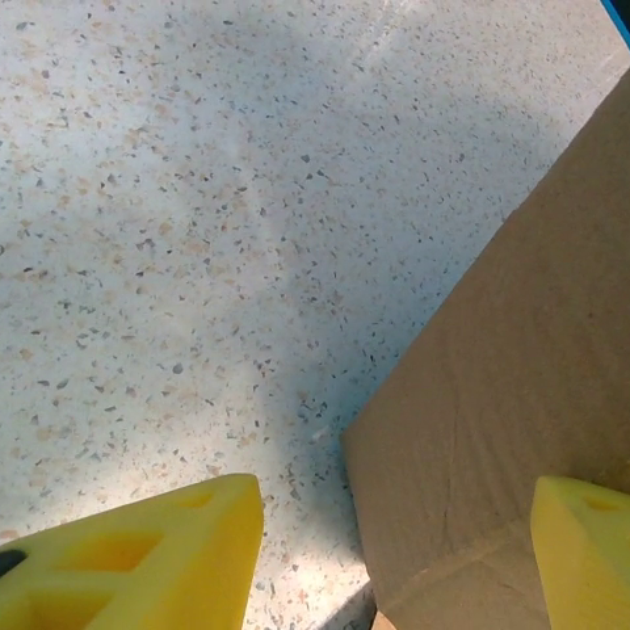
vertical end effector jog to the cardboard at [618, 347] in wrist frame: 2.8 cm up
the cardboard at [618, 347] left/right from fingers: 3.8 cm right
gripper advance to level with the cardboard at [618, 347]: 0.8 cm
